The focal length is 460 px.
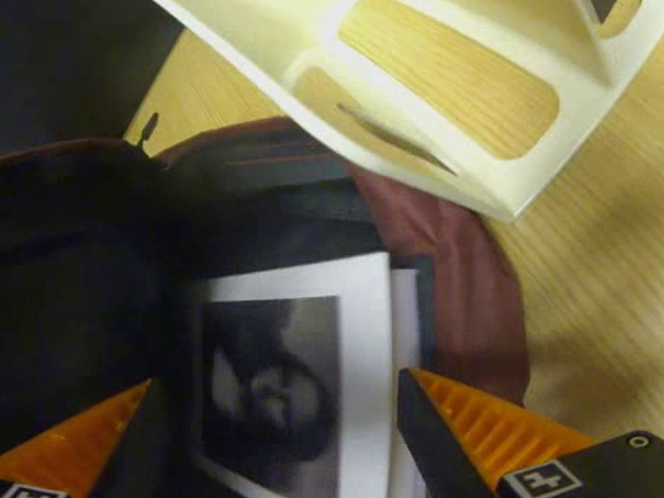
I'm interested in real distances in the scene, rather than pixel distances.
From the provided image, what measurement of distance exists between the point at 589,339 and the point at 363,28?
0.814ft

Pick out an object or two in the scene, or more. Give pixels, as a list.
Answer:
- book (300, 396)

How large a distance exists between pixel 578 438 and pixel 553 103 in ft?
0.560

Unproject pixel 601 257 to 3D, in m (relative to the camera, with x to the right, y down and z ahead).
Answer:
(0.128, 0.008, 0.184)

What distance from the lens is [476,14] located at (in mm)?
211

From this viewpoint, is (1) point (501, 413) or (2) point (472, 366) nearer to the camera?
(1) point (501, 413)

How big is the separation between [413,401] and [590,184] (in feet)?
0.459

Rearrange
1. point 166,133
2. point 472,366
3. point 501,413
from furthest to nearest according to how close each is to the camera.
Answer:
point 166,133 → point 472,366 → point 501,413

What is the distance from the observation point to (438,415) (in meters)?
0.119

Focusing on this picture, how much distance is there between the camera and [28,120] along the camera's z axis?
0.433 metres

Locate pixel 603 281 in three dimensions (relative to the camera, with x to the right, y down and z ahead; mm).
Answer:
(128, 21, 183)

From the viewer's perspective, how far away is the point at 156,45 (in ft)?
1.529

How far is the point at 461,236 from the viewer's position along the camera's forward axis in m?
0.186

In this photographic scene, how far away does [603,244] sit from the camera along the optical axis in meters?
0.184

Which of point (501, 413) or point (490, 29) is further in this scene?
point (490, 29)

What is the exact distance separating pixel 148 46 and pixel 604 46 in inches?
19.33

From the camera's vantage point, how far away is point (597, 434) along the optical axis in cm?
17.3

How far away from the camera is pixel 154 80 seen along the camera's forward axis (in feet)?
1.676
